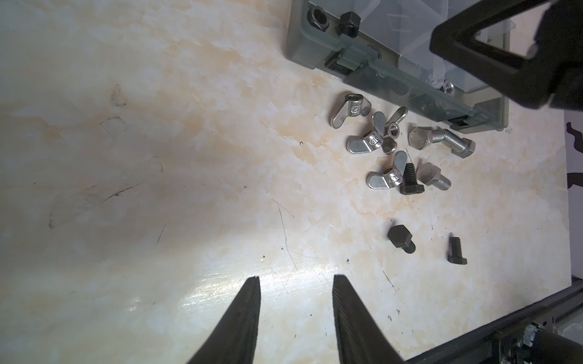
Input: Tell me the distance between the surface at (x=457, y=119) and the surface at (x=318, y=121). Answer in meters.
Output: I get 0.188 m.
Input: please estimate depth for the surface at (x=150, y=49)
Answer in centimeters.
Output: Around 14.8 cm.
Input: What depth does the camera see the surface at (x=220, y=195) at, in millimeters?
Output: The depth is 163 mm.
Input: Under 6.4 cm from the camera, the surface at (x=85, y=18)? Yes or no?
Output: No
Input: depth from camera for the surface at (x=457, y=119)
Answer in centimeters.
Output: The camera is 25.3 cm from the surface at (x=457, y=119).
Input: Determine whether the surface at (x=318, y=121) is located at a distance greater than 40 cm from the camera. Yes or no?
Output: No
